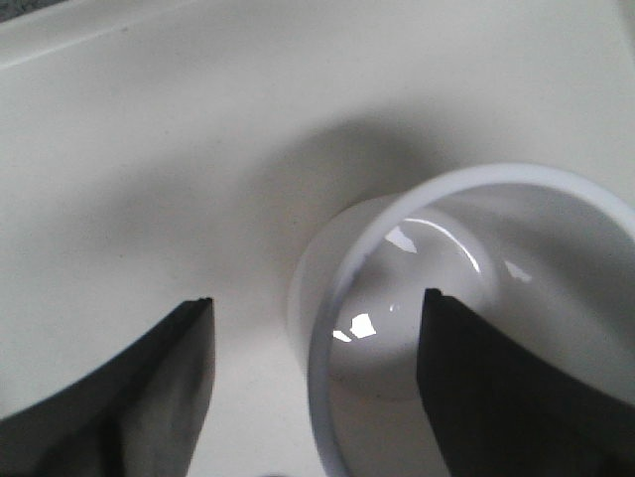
Looking through the camera, the point at (x=442, y=133) is about nineteen centimetres away.
The camera is separated from the point at (x=136, y=224) by seventeen centimetres.
Measured from the camera, the farther of the point at (x=181, y=395) and the point at (x=2, y=147) is the point at (x=2, y=147).
The real-world distance between the point at (x=334, y=294) and the point at (x=97, y=267) is approximately eleven centimetres.
From the viewpoint of this photo, the point at (x=334, y=294) is ten centimetres away.
